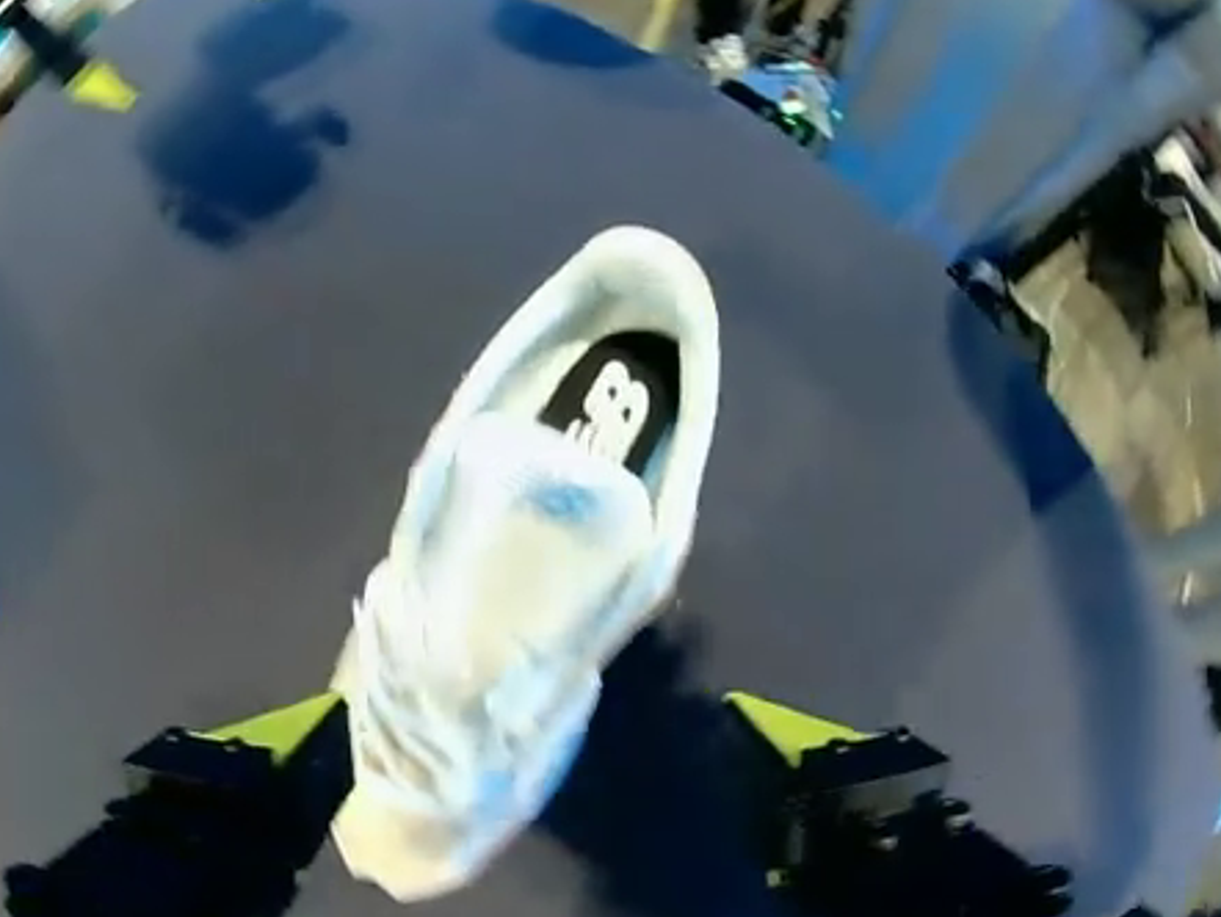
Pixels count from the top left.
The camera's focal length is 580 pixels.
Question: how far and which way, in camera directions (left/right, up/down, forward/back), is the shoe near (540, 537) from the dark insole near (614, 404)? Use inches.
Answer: 1.2 inches left, 1.9 inches down and 2.6 inches back

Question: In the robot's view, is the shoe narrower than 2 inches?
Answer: no

